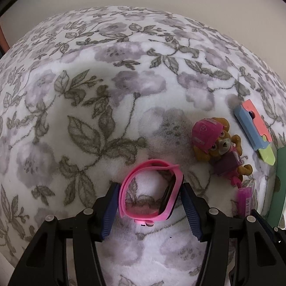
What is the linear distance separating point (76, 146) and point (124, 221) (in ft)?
0.29

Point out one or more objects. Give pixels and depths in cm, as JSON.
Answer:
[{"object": "floral blanket", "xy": [84, 110], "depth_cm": 14.4}]

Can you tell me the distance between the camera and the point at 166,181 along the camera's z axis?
0.417 ft

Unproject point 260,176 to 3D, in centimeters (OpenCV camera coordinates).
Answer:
(16.5, 4.4, 13.2)

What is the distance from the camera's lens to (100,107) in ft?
0.48

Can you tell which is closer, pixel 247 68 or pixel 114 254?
pixel 114 254

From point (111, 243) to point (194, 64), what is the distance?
10.12 inches

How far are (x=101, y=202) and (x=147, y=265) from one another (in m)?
0.09

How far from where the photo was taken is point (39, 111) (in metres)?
0.14

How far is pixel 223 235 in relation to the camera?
0.05 m

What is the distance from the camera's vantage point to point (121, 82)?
157 millimetres

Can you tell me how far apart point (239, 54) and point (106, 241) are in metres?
0.43

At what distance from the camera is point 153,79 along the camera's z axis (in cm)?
16.1

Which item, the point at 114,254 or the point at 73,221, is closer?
the point at 73,221

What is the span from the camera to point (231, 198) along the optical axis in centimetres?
12.3

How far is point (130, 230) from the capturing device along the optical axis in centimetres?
11.1

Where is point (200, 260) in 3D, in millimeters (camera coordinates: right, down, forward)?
(65, 134, 100)

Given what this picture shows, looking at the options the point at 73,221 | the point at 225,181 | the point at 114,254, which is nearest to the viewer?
the point at 73,221
